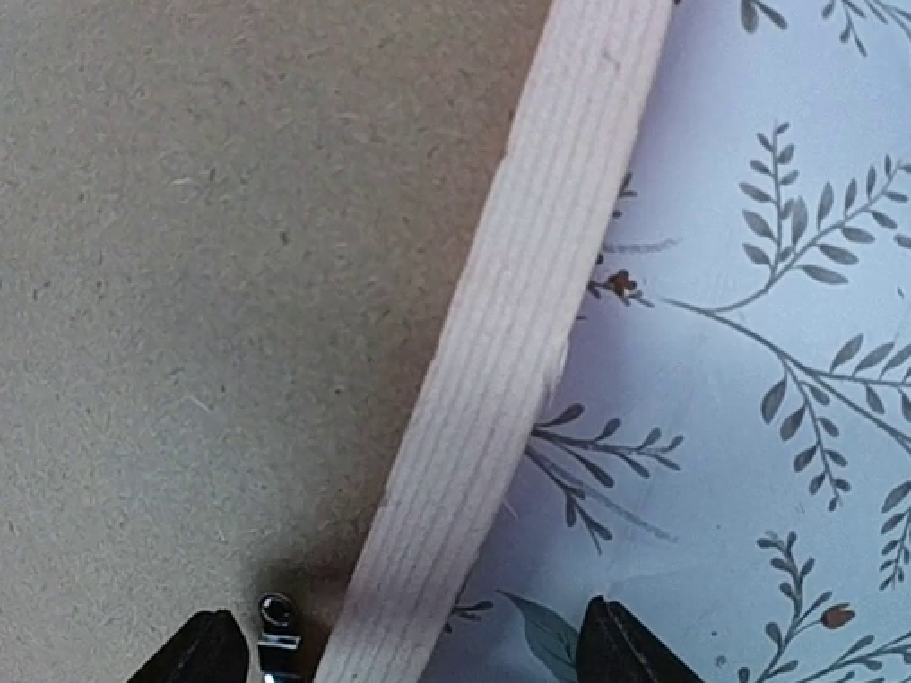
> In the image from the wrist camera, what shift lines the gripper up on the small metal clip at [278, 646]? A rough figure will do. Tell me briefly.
0.02 meters left and 0.01 meters down.
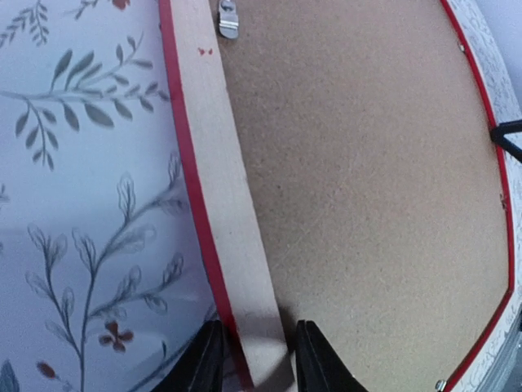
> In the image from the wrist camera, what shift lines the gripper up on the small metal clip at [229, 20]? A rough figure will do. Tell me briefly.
0.01 meters left and 0.11 meters up.
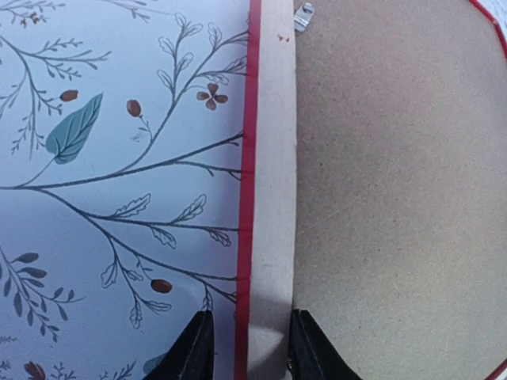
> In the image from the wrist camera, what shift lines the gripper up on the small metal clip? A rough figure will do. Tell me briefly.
0.03 meters right and 0.12 meters up.
